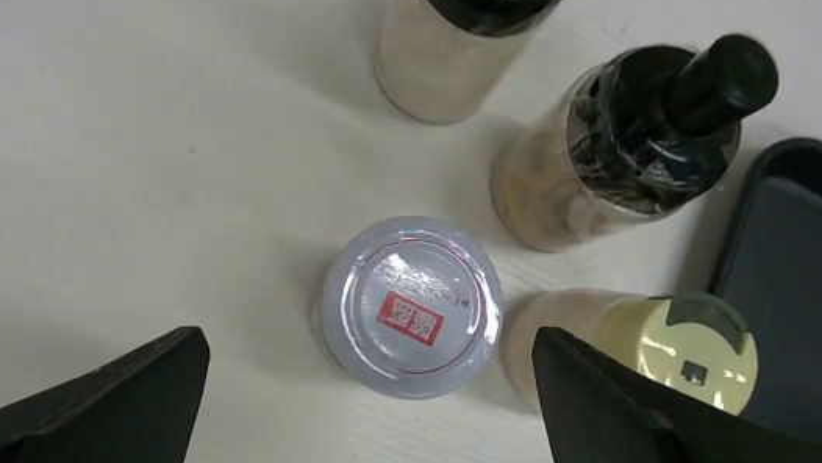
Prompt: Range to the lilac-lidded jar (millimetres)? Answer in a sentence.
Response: Measured from the camera, the lilac-lidded jar is 202 millimetres away.

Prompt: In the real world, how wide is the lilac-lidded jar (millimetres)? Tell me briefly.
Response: The lilac-lidded jar measures 61 millimetres across.

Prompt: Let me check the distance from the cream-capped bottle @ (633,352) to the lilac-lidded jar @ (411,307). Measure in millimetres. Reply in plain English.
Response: Straight-line distance, the cream-capped bottle to the lilac-lidded jar: 76 millimetres.

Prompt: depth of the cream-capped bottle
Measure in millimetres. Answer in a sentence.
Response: The distance from the camera to the cream-capped bottle comes out to 203 millimetres.

